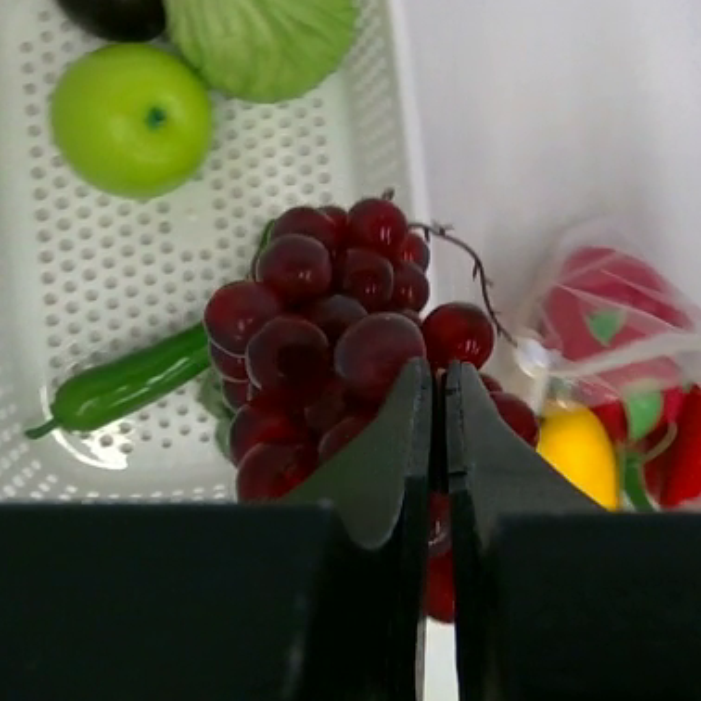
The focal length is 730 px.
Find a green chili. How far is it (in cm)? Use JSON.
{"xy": [128, 381], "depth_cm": 38.8}
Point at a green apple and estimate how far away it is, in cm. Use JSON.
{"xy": [130, 119], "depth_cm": 34.9}
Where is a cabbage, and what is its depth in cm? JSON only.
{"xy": [258, 6], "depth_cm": 36.3}
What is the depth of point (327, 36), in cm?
38.5
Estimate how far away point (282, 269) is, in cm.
18.6
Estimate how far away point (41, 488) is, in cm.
37.2
